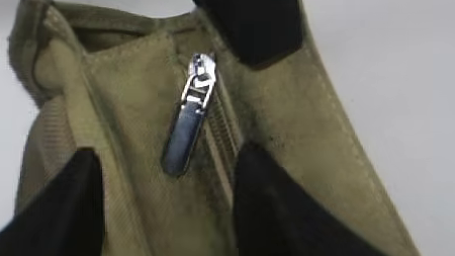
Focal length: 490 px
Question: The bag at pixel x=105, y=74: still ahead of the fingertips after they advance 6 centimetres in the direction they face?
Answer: Yes.

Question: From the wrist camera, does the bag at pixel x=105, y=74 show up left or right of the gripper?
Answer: left

